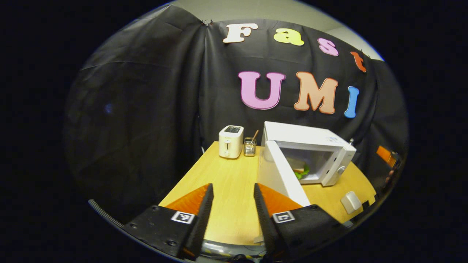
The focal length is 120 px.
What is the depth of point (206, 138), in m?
0.893
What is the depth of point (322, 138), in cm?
38.4
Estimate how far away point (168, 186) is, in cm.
57.8
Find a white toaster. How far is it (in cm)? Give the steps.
Pixel: (231, 133)
Edges: (218, 141), (242, 142)
Apparent size = √((242 − 218)² + (142 − 141)²) = 24 px
True size ≈ 12.8 cm
Distance from the camera = focal length × true size / apparent size = 120 × 12.8 / 24 = 64.0 cm
